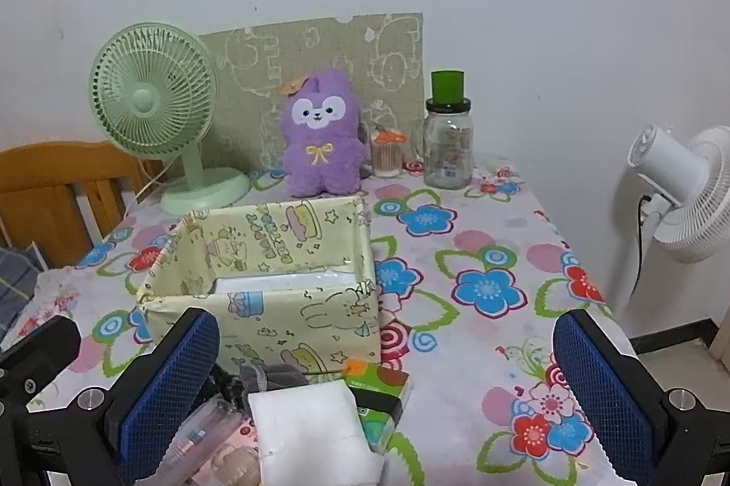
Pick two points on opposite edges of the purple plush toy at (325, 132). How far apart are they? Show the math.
Actual size ≈ 12.9 cm
Endpoints: (283, 135), (359, 131)
Apparent size = √((359 - 283)² + (135 - 131)²) = 76 px
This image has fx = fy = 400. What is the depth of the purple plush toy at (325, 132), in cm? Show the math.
Distance = focal length · actual size / apparent size = 400 · 12.9 / 76 = 67.9 cm
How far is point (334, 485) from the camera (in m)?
0.191
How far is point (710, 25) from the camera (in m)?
0.651
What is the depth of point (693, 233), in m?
0.573
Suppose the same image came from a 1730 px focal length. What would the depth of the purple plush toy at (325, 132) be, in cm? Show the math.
Distance = focal length · actual size / apparent size = 1730 · 12.9 / 76 = 293.6 cm
